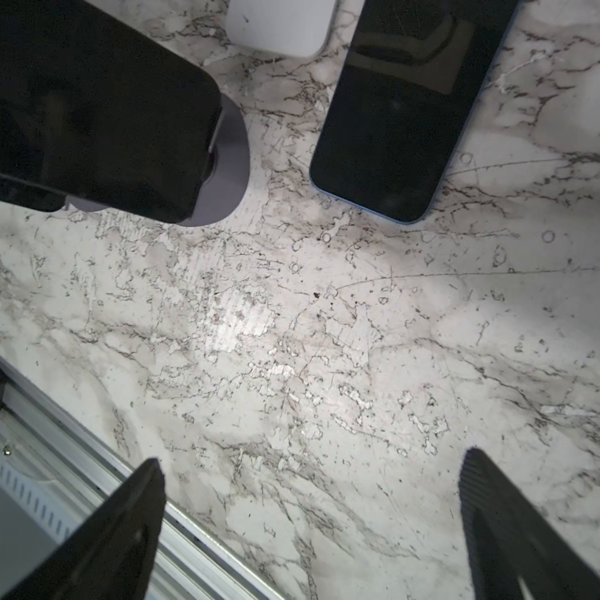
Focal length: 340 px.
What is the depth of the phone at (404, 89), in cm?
17.5
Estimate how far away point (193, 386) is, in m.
0.251
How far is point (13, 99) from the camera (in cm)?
13.0
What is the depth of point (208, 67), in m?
0.219
